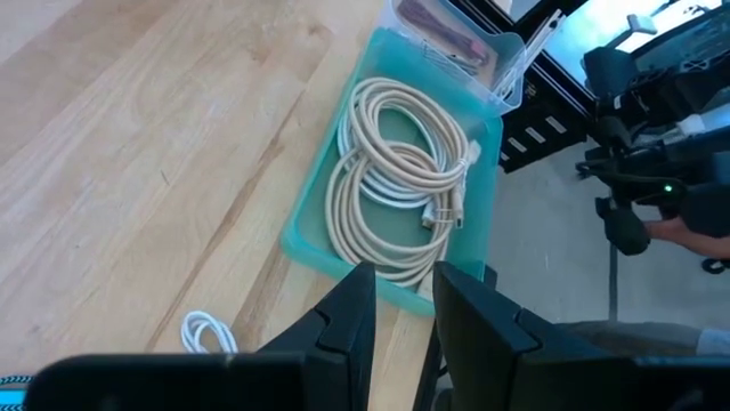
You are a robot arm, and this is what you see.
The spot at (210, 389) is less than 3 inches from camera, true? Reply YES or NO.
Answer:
YES
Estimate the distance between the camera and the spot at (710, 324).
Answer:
Maybe 99.9 inches.
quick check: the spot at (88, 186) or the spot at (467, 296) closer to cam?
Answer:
The spot at (467, 296) is in front.
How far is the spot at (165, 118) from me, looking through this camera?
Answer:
Estimated at 12.2 inches.
